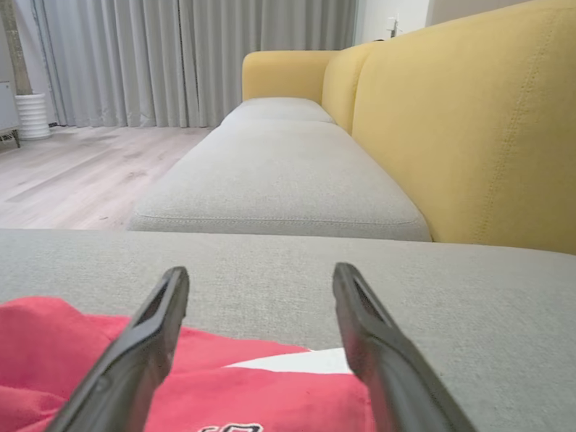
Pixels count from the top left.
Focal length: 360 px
> Could you work out the distance between the yellow backrest at [516, 104] and the shorts at [9, 364], in m?
0.625m
> The yellow backrest at [516, 104] — depth, in m?
0.527m
> Out of the shorts at [9, 364] and pixel [182, 224], which one is the farther away?
pixel [182, 224]
